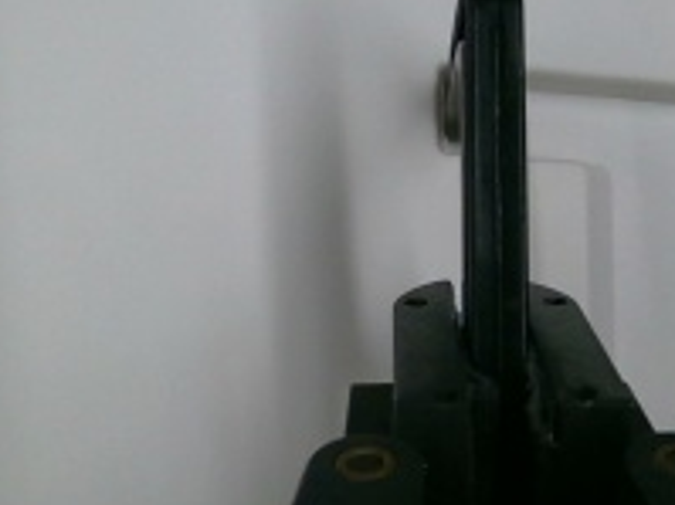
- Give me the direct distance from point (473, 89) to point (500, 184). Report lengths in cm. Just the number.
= 1.2
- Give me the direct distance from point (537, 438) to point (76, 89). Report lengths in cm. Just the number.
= 12.5
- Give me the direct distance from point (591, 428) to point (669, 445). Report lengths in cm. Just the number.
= 0.8
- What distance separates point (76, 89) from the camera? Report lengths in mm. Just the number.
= 161
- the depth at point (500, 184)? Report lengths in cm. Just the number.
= 8.8
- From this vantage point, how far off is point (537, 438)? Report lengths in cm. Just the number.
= 7.6
